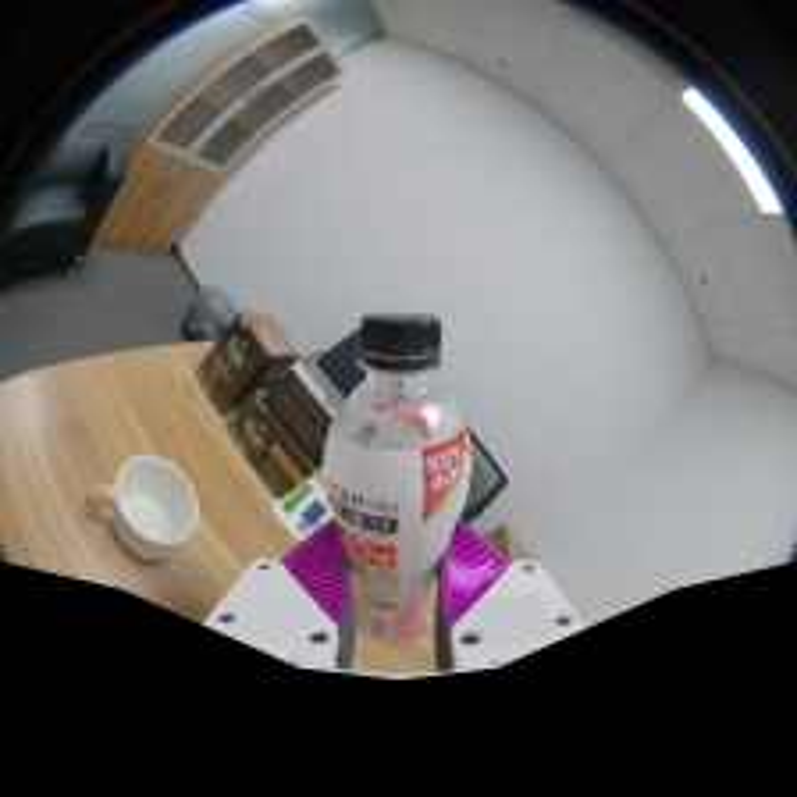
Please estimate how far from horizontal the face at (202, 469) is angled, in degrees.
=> 0
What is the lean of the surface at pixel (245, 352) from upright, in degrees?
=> 1
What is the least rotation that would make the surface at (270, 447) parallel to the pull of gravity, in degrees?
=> 0
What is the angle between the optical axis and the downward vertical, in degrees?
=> 75
